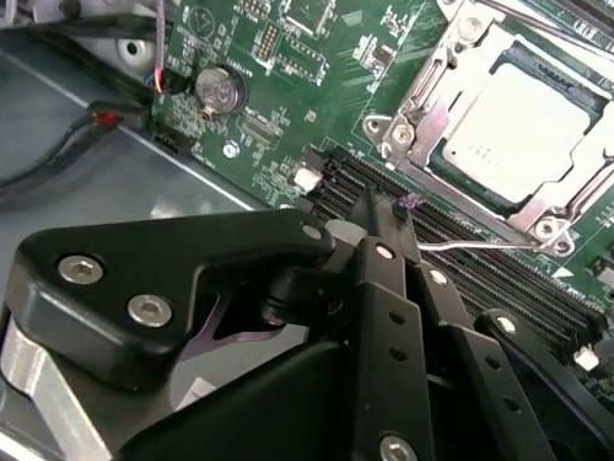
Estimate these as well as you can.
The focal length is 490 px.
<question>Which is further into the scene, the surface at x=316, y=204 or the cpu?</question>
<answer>the surface at x=316, y=204</answer>
